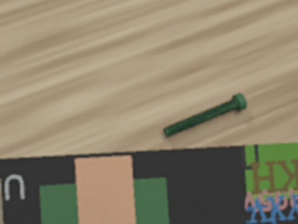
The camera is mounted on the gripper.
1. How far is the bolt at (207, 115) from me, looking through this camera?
Roughly 19.2 cm
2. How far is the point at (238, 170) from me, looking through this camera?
Roughly 18.5 cm
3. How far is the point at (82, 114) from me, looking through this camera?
Roughly 18.7 cm
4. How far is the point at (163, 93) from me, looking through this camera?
Roughly 19.4 cm
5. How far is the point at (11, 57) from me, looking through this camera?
Roughly 18.4 cm
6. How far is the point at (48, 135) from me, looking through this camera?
Roughly 18.3 cm
